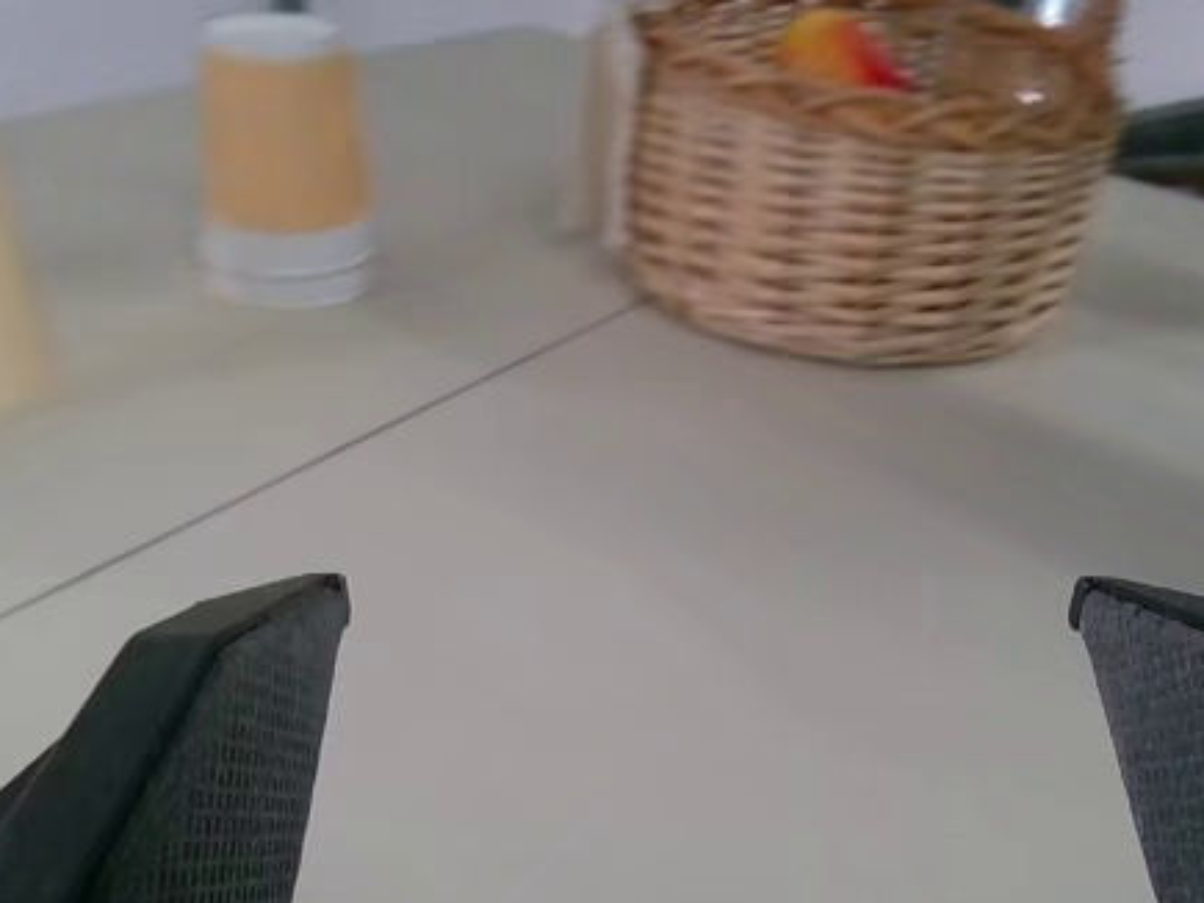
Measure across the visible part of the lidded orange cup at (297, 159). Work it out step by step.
Real size ≈ 6.3 cm
Edge pixels: (203, 159), (366, 159)
Apparent size = 366 - 203 = 163 px
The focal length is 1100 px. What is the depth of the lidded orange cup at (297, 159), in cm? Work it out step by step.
Depth = focal length * real size / apparent size = 1100 * 6.3 / 163 = 42.5 cm
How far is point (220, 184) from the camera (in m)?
0.419
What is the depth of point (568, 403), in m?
0.407
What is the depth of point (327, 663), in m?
0.100
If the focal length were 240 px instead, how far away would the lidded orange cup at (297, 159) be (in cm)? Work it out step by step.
Depth = focal length * real size / apparent size = 240 * 6.3 / 163 = 9.3 cm
